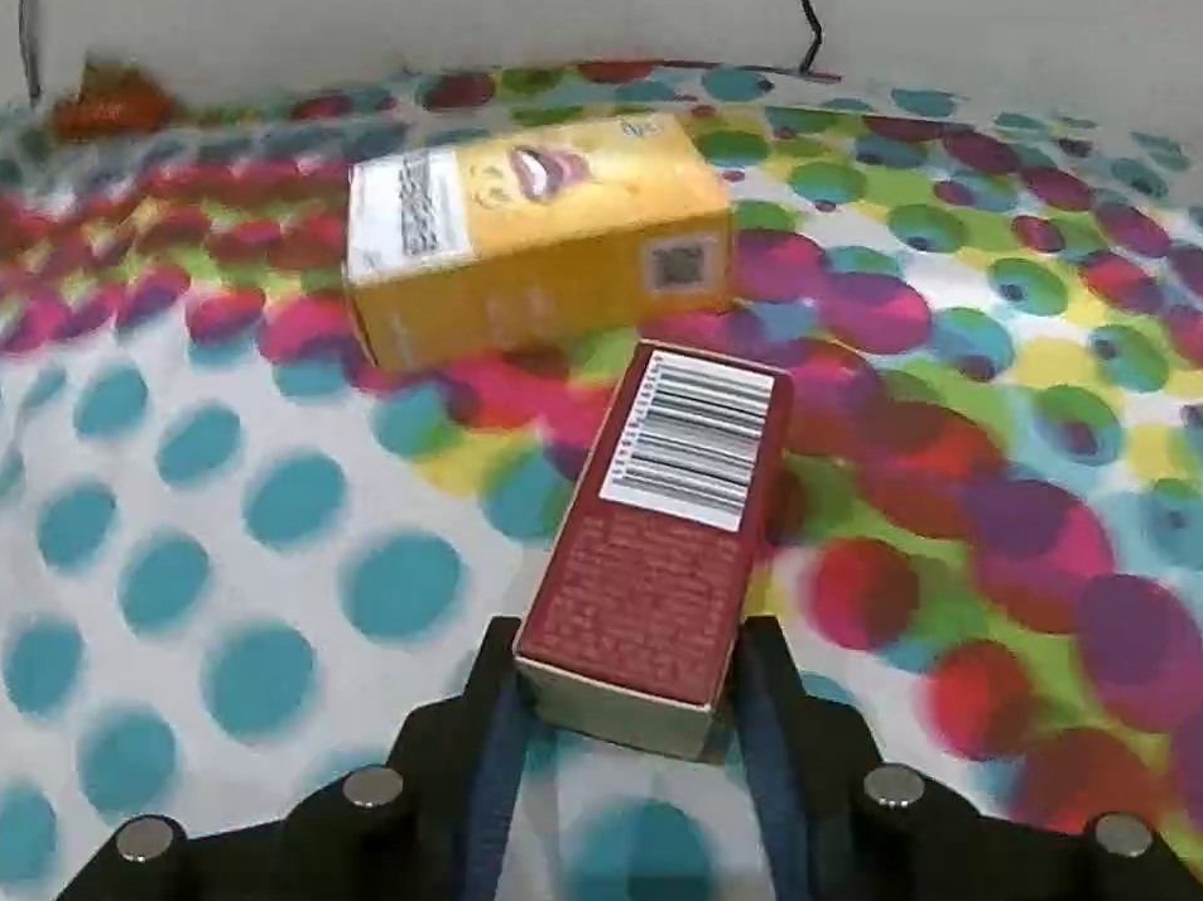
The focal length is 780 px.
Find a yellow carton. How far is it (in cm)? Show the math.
Pixel: (538, 242)
Edges: (343, 276), (727, 196)
Span in pixels = √((727 − 343)² + (276 − 196)²) = 392 px
Real span ≈ 8.6 cm
Distance = focal length × real span ÷ span in pixels = 780 × 8.6 ÷ 392 = 17.1 cm
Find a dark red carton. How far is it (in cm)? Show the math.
Pixel: (664, 539)
Edges: (562, 523), (754, 569)
Span in pixels = √((754 − 562)² + (569 − 523)²) = 197 px
Real span ≈ 2.8 cm
Distance = focal length × real span ÷ span in pixels = 780 × 2.8 ÷ 197 = 11.1 cm
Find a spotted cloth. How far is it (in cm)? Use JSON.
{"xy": [140, 571], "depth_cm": 14.2}
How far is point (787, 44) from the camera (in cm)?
26.5
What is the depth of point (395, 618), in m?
0.136
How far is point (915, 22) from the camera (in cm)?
24.8
